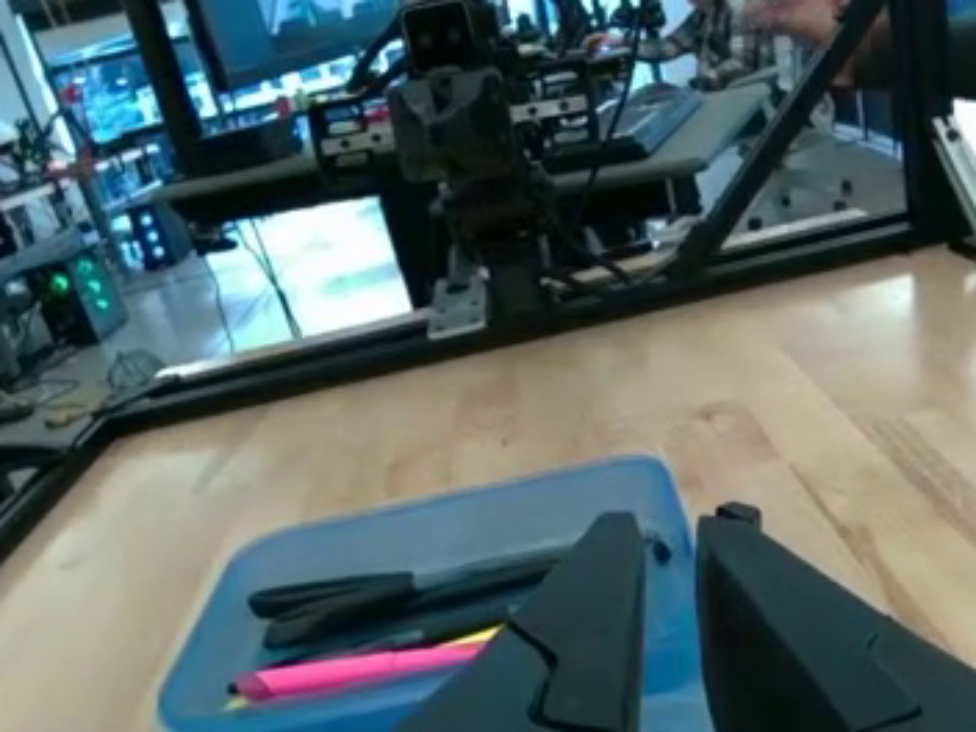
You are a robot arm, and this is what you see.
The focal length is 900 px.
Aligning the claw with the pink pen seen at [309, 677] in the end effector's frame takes 120 mm to the left and 187 mm down.
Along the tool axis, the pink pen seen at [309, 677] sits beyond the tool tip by 209 mm.
